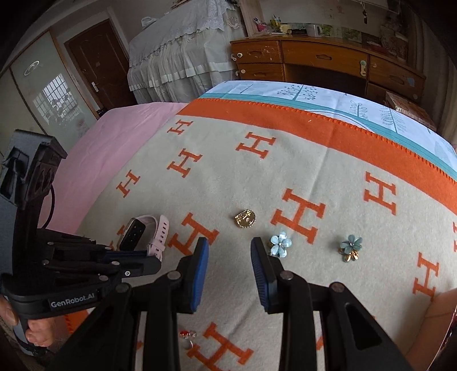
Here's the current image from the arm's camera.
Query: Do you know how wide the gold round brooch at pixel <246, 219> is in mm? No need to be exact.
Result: 20 mm
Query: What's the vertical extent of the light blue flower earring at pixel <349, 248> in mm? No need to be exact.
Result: 15 mm
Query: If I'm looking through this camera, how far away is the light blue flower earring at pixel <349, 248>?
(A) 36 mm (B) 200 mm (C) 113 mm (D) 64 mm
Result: C
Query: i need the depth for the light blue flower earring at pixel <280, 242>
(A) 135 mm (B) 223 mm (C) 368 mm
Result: A
